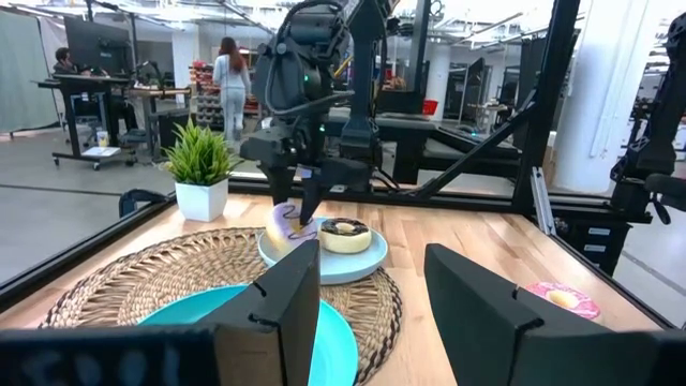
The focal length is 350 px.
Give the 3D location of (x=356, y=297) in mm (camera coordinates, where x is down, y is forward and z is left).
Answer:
(124, 427, -13)

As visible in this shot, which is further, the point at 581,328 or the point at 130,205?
the point at 130,205

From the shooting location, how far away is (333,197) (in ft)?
2.836

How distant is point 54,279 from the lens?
43.5 cm

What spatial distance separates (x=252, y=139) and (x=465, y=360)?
407 millimetres

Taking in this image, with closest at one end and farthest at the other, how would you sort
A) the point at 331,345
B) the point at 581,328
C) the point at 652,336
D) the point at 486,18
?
the point at 652,336 → the point at 581,328 → the point at 331,345 → the point at 486,18

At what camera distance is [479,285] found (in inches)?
3.04

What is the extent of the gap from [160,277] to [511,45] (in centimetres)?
454.3

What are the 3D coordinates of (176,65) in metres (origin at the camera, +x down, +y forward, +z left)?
(-1.863, 4.896, 2.413)

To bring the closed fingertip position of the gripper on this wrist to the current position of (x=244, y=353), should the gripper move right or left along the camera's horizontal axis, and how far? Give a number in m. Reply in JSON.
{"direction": "left", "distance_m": 0.023}

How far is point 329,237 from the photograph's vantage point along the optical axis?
0.518 meters

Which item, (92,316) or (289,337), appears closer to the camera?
(289,337)

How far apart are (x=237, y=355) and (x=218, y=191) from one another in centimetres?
70.2

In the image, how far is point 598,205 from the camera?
791 millimetres

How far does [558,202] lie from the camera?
0.799 m

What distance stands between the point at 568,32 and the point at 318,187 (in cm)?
62.5

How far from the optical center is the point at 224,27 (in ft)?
15.648

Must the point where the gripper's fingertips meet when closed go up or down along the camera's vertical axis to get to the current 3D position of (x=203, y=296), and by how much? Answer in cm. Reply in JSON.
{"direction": "down", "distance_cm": 8.5}

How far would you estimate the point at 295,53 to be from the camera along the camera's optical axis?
38.4 cm

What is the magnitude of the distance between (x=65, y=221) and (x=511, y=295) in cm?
335.3

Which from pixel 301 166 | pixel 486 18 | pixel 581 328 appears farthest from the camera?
pixel 486 18

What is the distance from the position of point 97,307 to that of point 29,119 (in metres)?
5.767

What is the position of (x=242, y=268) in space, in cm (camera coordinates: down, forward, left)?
(10.3, 49.8, 14.8)

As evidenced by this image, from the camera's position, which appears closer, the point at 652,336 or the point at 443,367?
the point at 652,336

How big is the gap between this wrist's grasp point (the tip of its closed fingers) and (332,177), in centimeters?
35.1

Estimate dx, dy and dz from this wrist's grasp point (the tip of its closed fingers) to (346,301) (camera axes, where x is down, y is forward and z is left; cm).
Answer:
(10.7, 30.7, 0.9)

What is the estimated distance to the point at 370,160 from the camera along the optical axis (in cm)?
48.4
